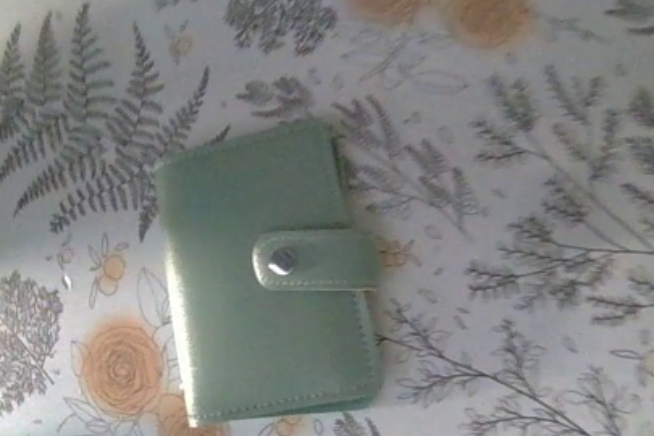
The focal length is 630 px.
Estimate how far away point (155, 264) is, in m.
0.266
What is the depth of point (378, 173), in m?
0.243
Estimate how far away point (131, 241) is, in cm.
27.0
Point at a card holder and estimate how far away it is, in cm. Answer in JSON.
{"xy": [264, 291], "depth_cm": 23.6}
